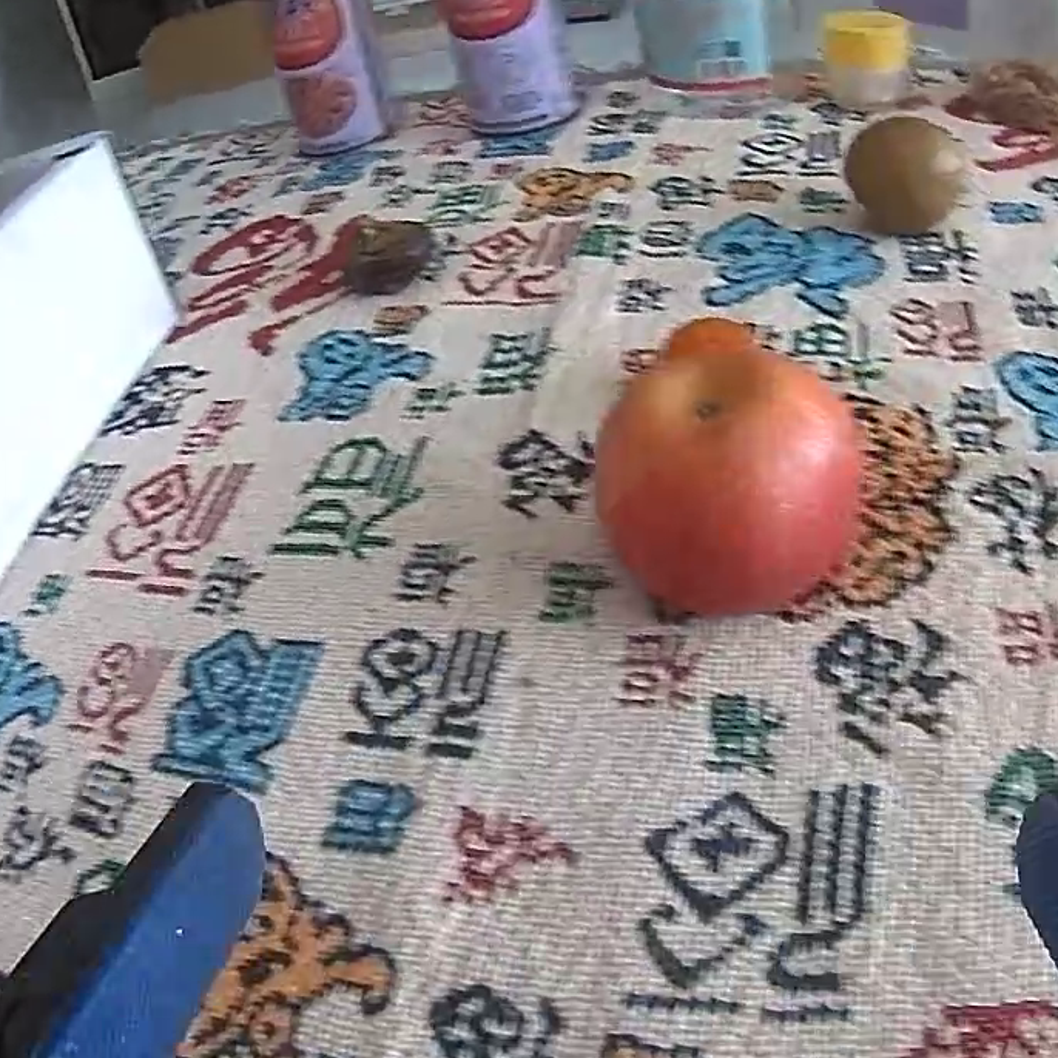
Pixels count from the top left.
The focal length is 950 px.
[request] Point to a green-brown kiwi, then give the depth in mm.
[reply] (904, 171), 339 mm
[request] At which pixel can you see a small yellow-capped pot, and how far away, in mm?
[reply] (865, 57), 441 mm
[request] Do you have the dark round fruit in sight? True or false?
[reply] true
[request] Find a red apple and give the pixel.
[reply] (724, 485)
